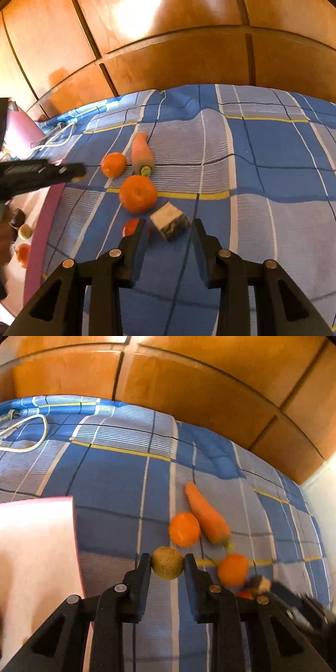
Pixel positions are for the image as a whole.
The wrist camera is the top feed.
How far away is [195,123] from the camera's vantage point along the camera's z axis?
253mm

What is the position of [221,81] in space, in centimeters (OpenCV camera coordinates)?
(13.4, -22.2, 34.6)

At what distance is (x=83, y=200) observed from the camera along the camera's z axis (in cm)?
20.8

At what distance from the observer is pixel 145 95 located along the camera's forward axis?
356mm

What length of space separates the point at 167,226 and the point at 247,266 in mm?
74

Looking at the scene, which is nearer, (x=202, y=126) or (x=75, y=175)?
(x=75, y=175)

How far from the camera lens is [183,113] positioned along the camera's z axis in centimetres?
28.9

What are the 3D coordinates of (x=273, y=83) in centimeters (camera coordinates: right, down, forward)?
(26.7, -22.4, 30.1)

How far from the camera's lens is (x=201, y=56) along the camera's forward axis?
309 millimetres

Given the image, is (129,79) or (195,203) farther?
(129,79)

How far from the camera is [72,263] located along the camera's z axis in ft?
0.196

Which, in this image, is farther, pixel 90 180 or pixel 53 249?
pixel 90 180

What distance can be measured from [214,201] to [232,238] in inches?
1.74

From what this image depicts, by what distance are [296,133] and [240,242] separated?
0.201 m

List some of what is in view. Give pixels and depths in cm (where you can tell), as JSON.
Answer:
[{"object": "carrot", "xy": [142, 152], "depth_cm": 20.4}, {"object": "pink tray", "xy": [44, 220], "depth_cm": 17.4}, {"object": "red fruit", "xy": [132, 227]}, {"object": "oranges", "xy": [113, 164], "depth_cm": 21.1}]

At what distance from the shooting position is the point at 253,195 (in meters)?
0.134

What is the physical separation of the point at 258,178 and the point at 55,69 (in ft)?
2.079

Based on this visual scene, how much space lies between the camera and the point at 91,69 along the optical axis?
373mm
